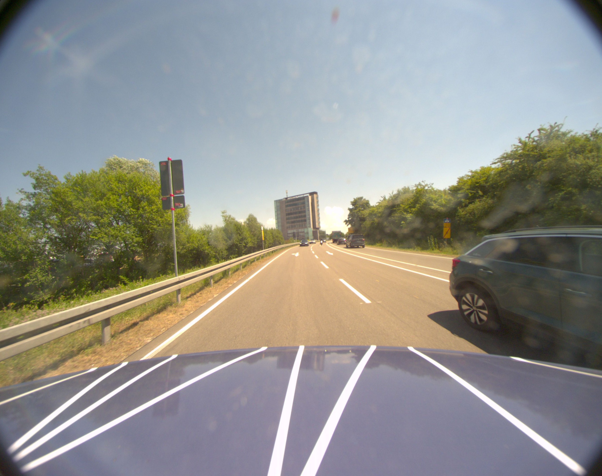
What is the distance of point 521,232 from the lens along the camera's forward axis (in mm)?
13355

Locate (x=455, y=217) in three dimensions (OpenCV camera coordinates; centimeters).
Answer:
(1426, -210, 1971)

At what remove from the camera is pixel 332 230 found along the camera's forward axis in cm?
6076

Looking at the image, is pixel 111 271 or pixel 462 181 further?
pixel 462 181

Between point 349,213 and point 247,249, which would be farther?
point 349,213

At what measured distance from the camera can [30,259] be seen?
11199 mm

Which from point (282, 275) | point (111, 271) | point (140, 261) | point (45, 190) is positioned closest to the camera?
point (282, 275)

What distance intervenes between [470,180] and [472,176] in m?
0.84

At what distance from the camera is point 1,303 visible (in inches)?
391

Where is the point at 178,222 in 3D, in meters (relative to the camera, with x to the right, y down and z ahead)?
(-11.36, -1.68, 19.49)

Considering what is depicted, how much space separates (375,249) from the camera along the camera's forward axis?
24.0 meters

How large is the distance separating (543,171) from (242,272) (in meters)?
18.9

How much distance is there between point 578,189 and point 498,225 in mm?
4646

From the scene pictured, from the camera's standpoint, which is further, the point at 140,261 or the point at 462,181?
the point at 462,181

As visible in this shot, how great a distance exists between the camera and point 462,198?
62.5 ft

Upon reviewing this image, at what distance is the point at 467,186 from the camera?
731 inches

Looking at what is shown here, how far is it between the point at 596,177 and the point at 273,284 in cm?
1593

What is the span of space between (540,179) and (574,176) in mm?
1596

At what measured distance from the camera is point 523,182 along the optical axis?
13.9 metres

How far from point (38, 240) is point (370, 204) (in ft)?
186

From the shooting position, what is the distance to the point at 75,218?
12.2 meters

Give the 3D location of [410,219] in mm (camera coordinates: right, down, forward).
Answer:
(13522, -2597, 26394)

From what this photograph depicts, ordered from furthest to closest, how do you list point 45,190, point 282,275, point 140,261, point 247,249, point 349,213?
point 349,213 > point 247,249 > point 140,261 > point 45,190 > point 282,275
